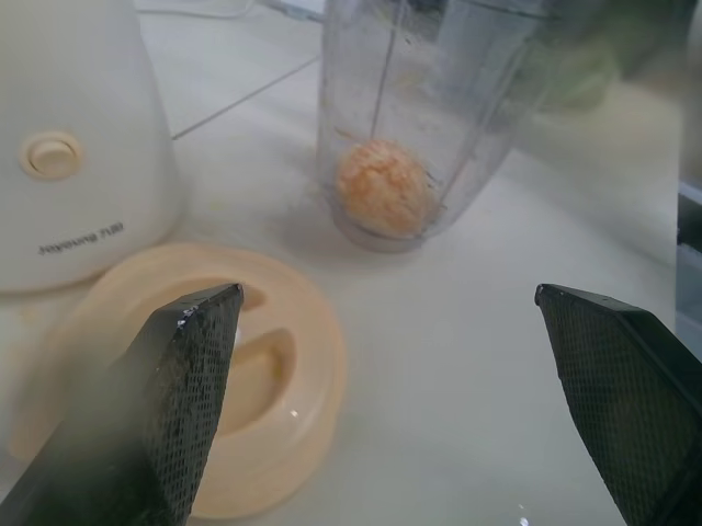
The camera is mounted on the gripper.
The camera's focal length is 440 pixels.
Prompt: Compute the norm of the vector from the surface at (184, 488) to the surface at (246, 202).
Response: 24.5cm

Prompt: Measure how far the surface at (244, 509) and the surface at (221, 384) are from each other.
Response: 10.8cm

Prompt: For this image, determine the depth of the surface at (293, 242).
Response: 28.0cm

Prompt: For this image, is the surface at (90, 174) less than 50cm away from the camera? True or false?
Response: true

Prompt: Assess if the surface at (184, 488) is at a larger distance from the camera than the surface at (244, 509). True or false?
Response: false

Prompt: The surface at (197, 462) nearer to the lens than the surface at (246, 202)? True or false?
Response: true

